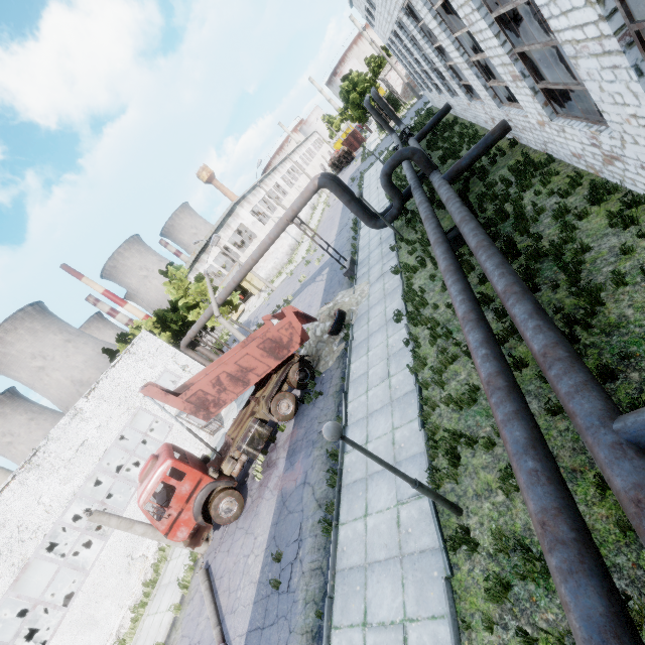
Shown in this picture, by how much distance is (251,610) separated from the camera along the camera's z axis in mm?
9086

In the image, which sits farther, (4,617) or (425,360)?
(4,617)

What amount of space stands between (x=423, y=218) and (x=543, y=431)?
9502 millimetres

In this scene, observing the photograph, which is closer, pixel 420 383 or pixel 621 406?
pixel 621 406

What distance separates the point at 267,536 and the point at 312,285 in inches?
727

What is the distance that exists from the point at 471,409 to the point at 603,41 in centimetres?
677

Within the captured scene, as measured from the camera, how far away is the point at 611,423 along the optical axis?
414cm

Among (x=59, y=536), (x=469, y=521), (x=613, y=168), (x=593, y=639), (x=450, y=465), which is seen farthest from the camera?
(x=59, y=536)

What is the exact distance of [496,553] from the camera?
5.37 meters

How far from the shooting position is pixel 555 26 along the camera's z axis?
5531mm

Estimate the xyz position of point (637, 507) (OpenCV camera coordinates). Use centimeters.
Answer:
(343, 201, 351)

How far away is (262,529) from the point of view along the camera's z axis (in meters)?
11.0

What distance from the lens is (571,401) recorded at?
465 cm

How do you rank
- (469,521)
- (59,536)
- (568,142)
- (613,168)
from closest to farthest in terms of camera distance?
(469,521) → (613,168) → (568,142) → (59,536)

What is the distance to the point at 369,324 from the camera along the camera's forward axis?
14094mm

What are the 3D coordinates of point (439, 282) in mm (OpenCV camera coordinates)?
(4255, -1443, 11688)

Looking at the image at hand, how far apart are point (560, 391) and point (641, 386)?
1.56 metres

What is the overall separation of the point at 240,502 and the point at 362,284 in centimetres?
1162

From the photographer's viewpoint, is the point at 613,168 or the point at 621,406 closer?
the point at 621,406

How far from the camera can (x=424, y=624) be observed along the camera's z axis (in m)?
5.56

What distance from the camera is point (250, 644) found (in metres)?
8.35

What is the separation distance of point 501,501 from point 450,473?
0.99 meters

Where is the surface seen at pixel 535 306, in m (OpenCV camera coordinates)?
(4.12, -0.30, 6.23)
